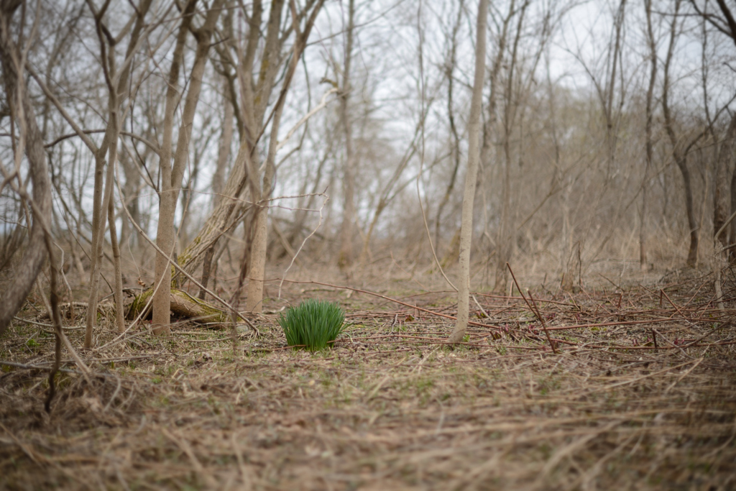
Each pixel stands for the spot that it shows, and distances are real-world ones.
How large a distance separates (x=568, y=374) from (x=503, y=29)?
5.73 m

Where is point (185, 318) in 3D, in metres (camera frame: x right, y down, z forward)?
(-1.60, 0.64, 3.72)

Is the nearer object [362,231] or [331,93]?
[331,93]

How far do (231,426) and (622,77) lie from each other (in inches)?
274

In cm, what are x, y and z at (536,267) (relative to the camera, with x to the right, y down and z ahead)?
(331, 44, 831)

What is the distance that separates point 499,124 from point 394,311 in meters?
7.92

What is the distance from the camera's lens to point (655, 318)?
3244 millimetres

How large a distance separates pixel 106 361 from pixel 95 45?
22.0 feet

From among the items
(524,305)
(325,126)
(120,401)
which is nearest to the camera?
(120,401)

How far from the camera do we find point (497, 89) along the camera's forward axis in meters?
6.70

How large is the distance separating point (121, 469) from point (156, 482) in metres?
0.14

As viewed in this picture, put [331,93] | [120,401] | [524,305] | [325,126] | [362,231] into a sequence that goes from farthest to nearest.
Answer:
[325,126]
[362,231]
[331,93]
[524,305]
[120,401]

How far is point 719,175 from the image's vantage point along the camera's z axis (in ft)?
15.8

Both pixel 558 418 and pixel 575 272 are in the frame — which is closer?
pixel 558 418

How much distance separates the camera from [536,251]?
8930mm

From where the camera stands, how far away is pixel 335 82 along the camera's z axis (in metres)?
5.42

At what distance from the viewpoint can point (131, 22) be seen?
2059 mm

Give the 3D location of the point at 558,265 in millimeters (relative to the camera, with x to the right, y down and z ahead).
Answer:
(2656, 281, 5906)

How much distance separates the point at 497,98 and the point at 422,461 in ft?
22.4

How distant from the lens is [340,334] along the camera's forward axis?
3.08m

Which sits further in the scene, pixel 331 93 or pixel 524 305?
pixel 331 93

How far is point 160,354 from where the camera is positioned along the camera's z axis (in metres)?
2.50

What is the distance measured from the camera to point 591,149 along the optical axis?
6645mm
